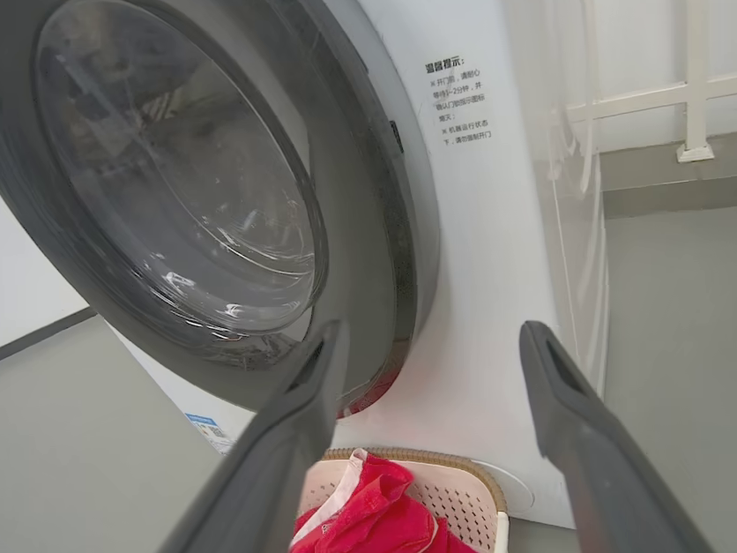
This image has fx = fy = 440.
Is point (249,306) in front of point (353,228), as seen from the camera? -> No
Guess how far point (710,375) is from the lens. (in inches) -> Looks like 21.4 in.
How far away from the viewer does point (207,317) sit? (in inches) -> Roughly 18.8 in.
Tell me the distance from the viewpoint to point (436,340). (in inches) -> The depth is 14.0 in.
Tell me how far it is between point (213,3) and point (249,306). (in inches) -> About 12.0 in.
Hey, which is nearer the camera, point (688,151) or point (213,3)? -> Point (213,3) is closest.
